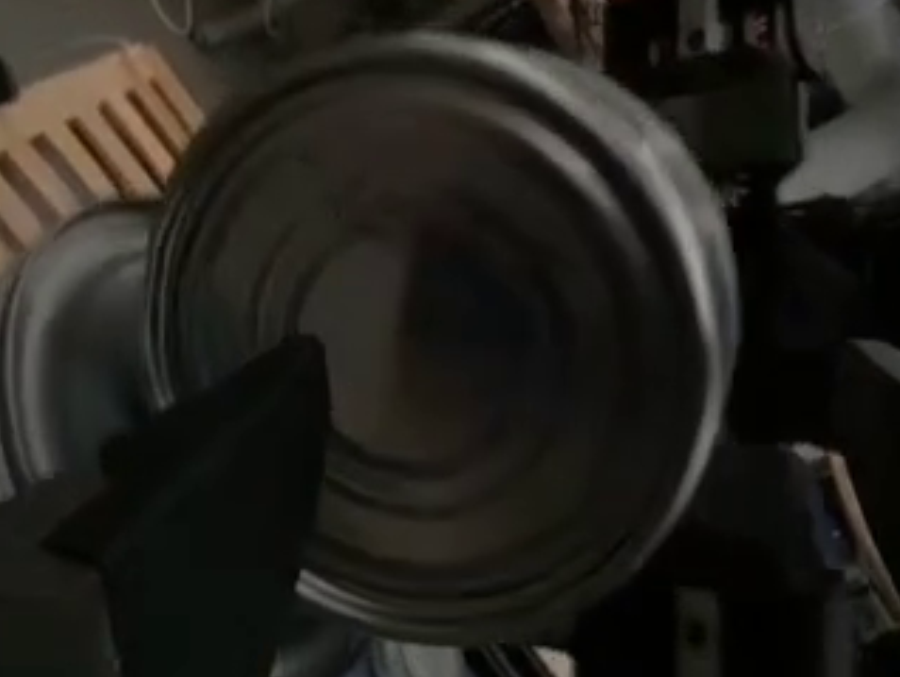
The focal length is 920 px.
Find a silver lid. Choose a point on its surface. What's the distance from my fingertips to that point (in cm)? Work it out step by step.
Where the fingertips would meet: at (597, 387), depth ≈ 11.0 cm
Silver lid: at (445, 208), depth ≈ 11.2 cm
Ahead = object depth − fingertip depth = 11.2 − 11.0 = 0.2 cm
Right of the fingertips ≈ -1.8 cm
Down from the fingertips ≈ -2.1 cm
Total distance = √(ahead² + right² + down²) = √(0.2² + (-1.8)² + (-2.1)²) = 2.8 cm
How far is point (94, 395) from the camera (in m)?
0.122
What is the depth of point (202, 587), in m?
0.073
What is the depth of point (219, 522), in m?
0.075
